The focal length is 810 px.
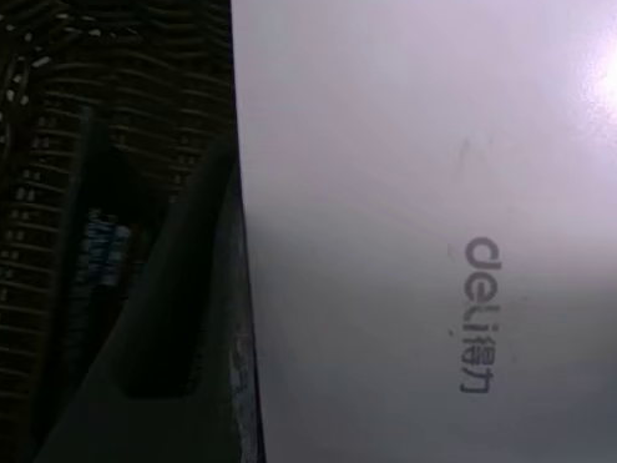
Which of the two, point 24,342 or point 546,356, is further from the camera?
point 24,342

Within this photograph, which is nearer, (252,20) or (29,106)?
(252,20)

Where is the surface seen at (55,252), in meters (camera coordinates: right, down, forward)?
(-0.069, 0.005, 0.232)

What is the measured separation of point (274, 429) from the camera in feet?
0.406

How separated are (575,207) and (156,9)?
0.155m

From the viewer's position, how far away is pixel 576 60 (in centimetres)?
9.7

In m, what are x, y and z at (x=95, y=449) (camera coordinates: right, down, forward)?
(-0.020, 0.021, 0.082)

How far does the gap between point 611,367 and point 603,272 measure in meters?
0.015

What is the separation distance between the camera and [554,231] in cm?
10.5

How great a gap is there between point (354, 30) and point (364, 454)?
63 millimetres

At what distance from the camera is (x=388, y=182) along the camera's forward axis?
0.350 ft

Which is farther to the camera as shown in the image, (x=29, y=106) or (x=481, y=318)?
(x=29, y=106)

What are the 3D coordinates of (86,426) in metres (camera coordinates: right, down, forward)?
(-0.022, 0.019, 0.084)

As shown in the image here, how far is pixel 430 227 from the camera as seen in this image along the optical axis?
10.8cm

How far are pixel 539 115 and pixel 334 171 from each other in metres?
0.028

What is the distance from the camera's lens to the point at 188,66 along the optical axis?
242mm

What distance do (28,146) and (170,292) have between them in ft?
0.514

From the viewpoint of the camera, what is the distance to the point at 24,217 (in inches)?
9.33

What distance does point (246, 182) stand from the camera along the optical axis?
4.37 inches

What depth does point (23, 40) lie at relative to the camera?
0.235 m

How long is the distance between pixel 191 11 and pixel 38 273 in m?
0.084
